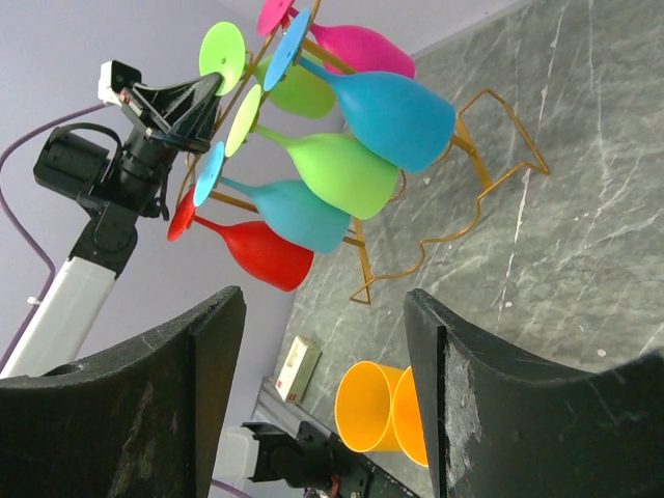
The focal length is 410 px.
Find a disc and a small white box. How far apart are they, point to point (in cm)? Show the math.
Disc: at (222, 54), depth: about 43.9 cm
Small white box: at (303, 357), depth: about 74.1 cm
Gap in the image plane: about 41.5 cm
Depth gap = 74.1 - 43.9 = 30.2 cm
Distance = sqrt(gap in the image plane^2 + depth gap^2) = sqrt(41.5^2 + 30.2^2) = 51.3 cm
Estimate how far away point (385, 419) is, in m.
0.433
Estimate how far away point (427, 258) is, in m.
0.610
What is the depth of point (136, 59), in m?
0.738
